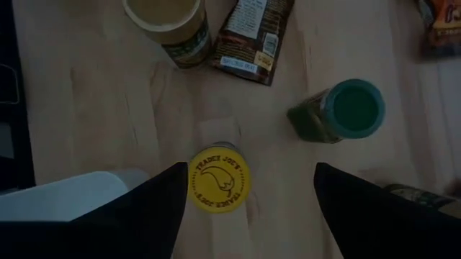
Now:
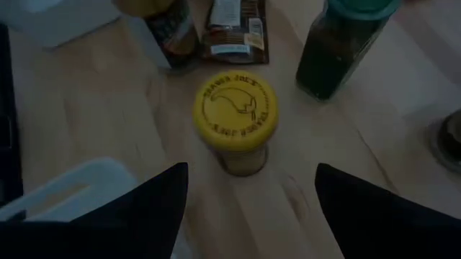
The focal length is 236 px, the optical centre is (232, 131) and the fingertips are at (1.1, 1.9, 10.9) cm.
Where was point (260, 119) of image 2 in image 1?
[233, 198]
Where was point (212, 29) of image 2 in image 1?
[227, 36]
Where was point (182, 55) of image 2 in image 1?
[191, 64]
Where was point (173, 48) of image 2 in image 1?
[184, 60]
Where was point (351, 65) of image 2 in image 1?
[330, 141]
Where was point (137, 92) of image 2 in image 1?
[142, 78]
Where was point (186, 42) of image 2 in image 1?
[197, 56]
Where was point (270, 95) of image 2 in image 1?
[246, 176]
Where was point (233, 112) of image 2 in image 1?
[215, 187]
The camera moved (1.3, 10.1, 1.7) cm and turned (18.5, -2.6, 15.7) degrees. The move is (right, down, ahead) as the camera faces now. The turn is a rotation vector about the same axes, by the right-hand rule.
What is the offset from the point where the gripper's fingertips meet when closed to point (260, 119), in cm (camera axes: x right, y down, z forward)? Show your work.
In image 1: (233, 198)
Lens distortion: small
With the camera's turn undone = (233, 198) rotated by (-18.5, 2.6, -15.7) degrees = (277, 287)
Disparity in y = 287 - 119 = 168 px
Pixels from centre = 287 - 131 = 156 px
Depth = (focal length × move down - pixels from centre × move ahead) / disparity = (236 × 10.1 - 156 × 1.7) / 168 = (2383.6 - 265.2) / 168 = 2118.4 / 168 = 12.6 cm
Right of the camera = (x - centre x) × depth / focal length = (260 - 232) × 12.6 / 236 = 1.5 cm
Down from the camera = (y - centre y) × depth / focal length = (119 - 131) × 12.6 / 236 = -0.6 cm
From the fingertips = (right, down, depth) - fingertips = (1.5, -0.6, 12.6) - (1.1, 1.9, 10.9) = (0.4, -2.5, 1.7) cm
If I closed now, would that point be between the fingertips? no
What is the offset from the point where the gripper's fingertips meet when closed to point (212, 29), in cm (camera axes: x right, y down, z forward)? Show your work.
In image 1: (227, 36)
Lens distortion: small
With the camera's turn undone = (227, 36) rotated by (-18.5, 2.6, -15.7) degrees = (224, 119)
Disparity in y = 119 - 29 = 90 px
Pixels from centre = 119 - 131 = -12 px
Depth = (focal length × move down - pixels from centre × move ahead) / disparity = (236 × 10.1 - (-12) × 1.7) / 90 = (2383.6 - (-20.4)) / 90 = 2404 / 90 = 26.7 cm
Right of the camera ≈ -2.2 cm
Down from the camera ≈ -11.7 cm
From the fingertips = (right, down, depth) - fingertips = (-2.2, -11.7, 26.7) - (1.1, 1.9, 10.9) = (-3.3, -13.6, 15.8) cm
If I closed now, would that point be between the fingertips? no
